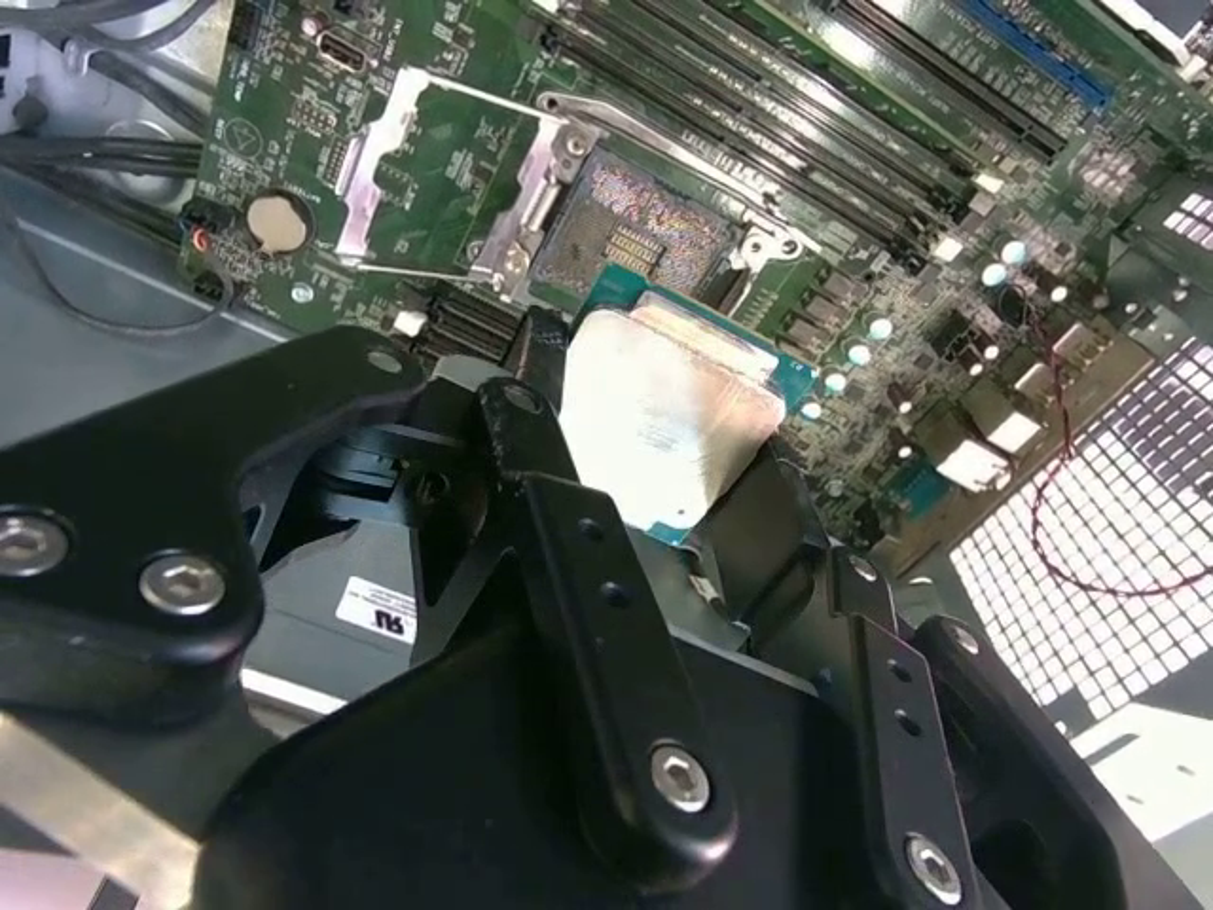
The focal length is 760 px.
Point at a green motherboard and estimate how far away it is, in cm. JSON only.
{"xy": [903, 188], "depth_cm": 24.8}
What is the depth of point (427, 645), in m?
0.098
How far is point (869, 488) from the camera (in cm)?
32.4
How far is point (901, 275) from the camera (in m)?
0.268
